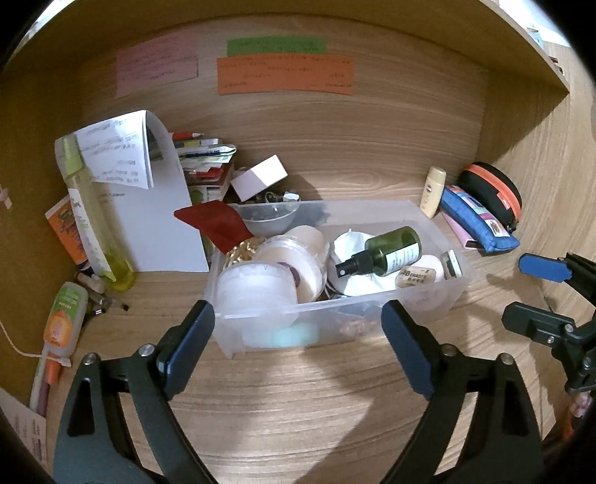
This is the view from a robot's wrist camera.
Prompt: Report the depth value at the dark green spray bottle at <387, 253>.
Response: about 210 mm

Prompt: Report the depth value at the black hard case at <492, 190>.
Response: about 292 mm

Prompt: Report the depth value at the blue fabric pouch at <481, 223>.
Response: about 288 mm

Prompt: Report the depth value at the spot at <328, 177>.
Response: about 380 mm

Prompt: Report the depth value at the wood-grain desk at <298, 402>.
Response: about 161 mm

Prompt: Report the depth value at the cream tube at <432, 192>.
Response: about 370 mm

